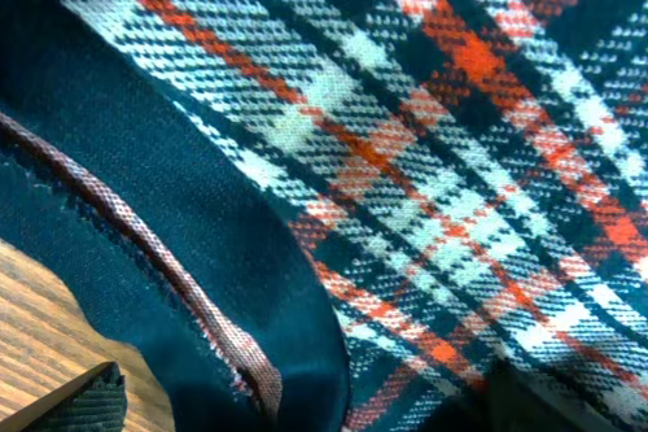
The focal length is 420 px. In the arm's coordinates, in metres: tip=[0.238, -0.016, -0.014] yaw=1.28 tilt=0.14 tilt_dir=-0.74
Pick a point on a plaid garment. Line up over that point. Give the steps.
Plaid garment: pixel (471, 138)
Spot straight below the gripper: (305, 383)
Gap right in the picture ≈ 0.026 m
Gap up in the picture ≈ 0.058 m
Picture right, in the arm's axes = (cos(yaw), sin(yaw)) = (cos(1.28), sin(1.28)) = (0.287, 0.958)
Picture up, in the arm's axes = (-sin(yaw), cos(yaw)) = (-0.958, 0.287)
Move = gap right * picture right + gap up * picture up = 0.026 * (0.287, 0.958) + 0.058 * (-0.958, 0.287) = (-0.048, 0.042) m
New position = tip + move = (0.238, -0.016) + (-0.048, 0.042) = (0.190, 0.026) m
Length of the move = sqrt((-0.048)^2 + 0.042^2) = 0.064 m
Lined up before the move (within 0.02 m)? 0.064 >= 0.02, so no
